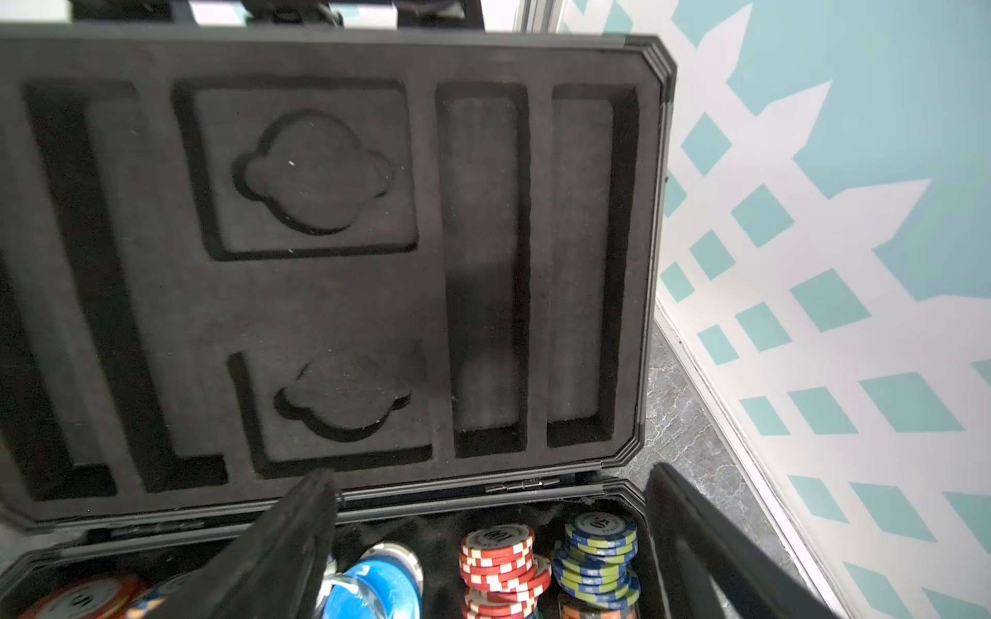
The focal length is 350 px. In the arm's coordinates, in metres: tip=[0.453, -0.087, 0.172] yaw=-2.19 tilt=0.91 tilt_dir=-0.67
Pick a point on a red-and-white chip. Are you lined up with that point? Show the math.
Red-and-white chip: at (496, 535)
Where the gripper would land if lowered vertically: (475, 487)
Gap right in the picture: about 0.012 m
Gap up in the picture: about -0.023 m
Picture right, in the arm's axes = (cos(yaw), sin(yaw)) = (cos(-2.19), sin(-2.19)) = (-0.580, -0.814)
Picture up, in the arm's axes = (-sin(yaw), cos(yaw)) = (0.814, -0.580)
Move = gap right * picture right + gap up * picture up = 0.012 * (-0.580, -0.814) + (-0.023) * (0.814, -0.580) = (-0.026, 0.004) m
Target = tip + move = (0.453, -0.087) + (-0.026, 0.004) = (0.427, -0.083) m
Distance to move = sqrt((-0.026)^2 + 0.004^2) = 0.026 m
Lined up (within 0.02 m)? 0.026 >= 0.02, so no
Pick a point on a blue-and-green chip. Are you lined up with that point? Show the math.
Blue-and-green chip: at (601, 523)
Where the gripper would land if lowered vertically: (475, 487)
Gap right in the picture: about 0.074 m
Gap up in the picture: about -0.018 m
Picture right, in the arm's axes = (cos(yaw), sin(yaw)) = (cos(-2.19), sin(-2.19)) = (-0.580, -0.814)
Picture up, in the arm's axes = (-sin(yaw), cos(yaw)) = (0.814, -0.580)
Move = gap right * picture right + gap up * picture up = 0.074 * (-0.580, -0.814) + (-0.018) * (0.814, -0.580) = (-0.058, -0.050) m
Target = tip + move = (0.453, -0.087) + (-0.058, -0.050) = (0.395, -0.137) m
Distance to move = sqrt((-0.058)^2 + (-0.050)^2) = 0.077 m
Lined up (within 0.02 m)? 0.077 >= 0.02, so no
